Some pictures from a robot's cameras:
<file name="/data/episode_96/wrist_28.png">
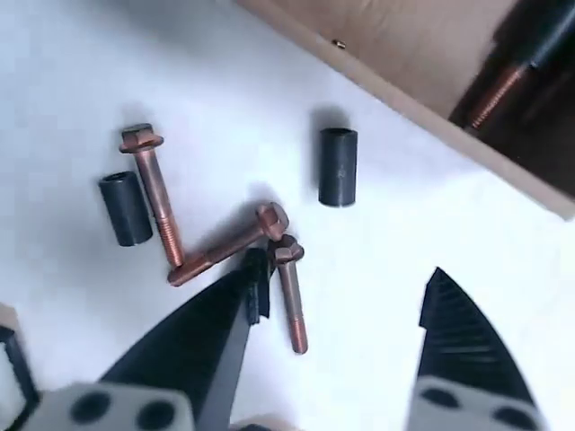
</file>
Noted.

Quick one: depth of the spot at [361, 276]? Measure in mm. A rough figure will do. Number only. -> 219
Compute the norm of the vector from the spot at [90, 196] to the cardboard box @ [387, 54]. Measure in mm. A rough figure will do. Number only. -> 157
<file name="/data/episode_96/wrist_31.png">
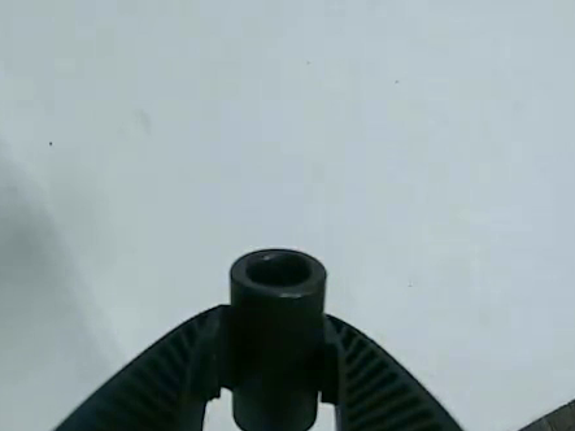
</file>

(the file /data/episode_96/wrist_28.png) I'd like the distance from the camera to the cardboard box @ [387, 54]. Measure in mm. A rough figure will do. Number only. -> 174
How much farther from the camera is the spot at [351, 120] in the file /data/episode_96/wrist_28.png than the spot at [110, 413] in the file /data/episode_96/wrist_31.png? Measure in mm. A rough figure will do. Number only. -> 91
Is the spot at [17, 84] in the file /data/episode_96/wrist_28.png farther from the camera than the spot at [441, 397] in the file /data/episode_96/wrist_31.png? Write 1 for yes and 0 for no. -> 0
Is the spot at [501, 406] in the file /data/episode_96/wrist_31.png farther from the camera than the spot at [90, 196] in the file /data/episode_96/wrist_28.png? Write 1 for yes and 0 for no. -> 1
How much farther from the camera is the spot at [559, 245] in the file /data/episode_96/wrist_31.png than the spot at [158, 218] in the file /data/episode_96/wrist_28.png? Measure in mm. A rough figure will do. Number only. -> 52
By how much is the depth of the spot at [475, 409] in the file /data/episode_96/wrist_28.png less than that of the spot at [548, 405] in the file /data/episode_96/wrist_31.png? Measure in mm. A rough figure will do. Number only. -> 182
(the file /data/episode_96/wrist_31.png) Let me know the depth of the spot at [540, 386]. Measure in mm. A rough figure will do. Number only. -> 256
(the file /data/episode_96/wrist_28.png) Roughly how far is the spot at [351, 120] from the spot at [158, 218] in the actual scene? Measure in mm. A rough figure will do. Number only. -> 103
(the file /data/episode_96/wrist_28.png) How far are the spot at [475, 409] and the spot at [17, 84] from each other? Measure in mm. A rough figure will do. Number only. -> 217
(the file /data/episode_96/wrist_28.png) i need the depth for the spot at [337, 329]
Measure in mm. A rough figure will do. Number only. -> 232
